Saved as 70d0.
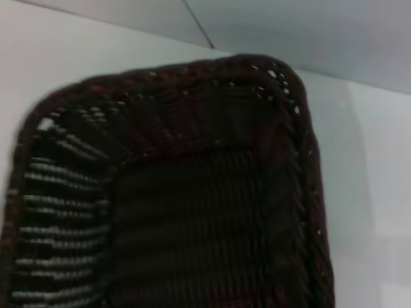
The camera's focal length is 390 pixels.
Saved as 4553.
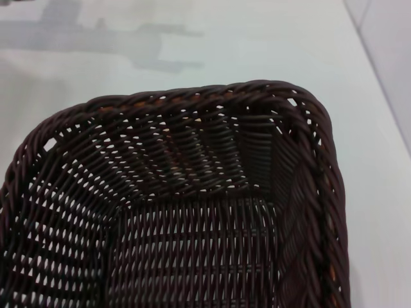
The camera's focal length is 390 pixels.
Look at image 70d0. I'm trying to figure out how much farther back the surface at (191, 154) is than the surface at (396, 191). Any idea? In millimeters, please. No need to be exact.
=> 62
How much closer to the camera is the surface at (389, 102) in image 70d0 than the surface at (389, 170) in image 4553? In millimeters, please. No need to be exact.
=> 116
